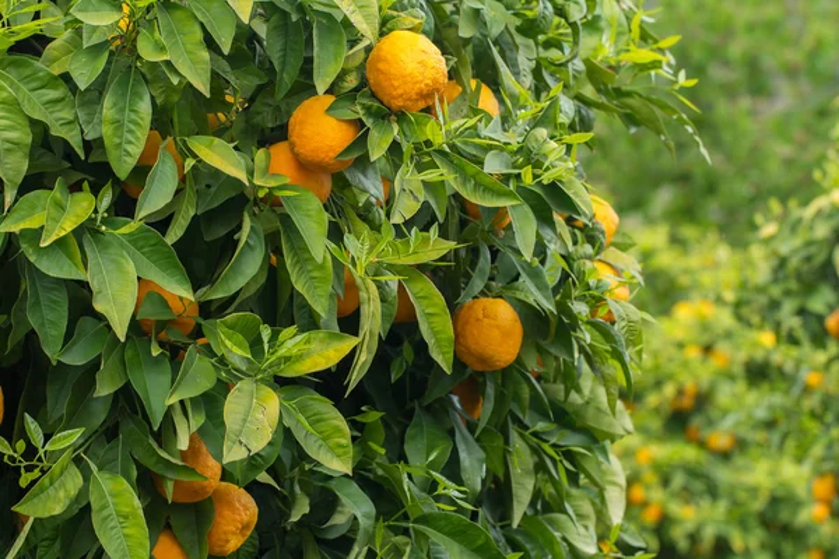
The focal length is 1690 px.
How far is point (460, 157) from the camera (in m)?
1.49
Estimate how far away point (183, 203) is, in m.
1.43
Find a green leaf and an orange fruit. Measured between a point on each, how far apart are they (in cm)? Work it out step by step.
Green leaf: pixel (365, 330), depth ≈ 145.1 cm
Orange fruit: pixel (407, 71), depth ≈ 146.4 cm
Offset in the image plane ≈ 22.6 cm
Depth offset = 146.4 - 145.1 = 1.3 cm
Total distance = sqrt(offset in the image plane^2 + depth offset^2) = sqrt(22.6^2 + 1.3^2) = 22.6 cm
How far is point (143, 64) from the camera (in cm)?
142.5
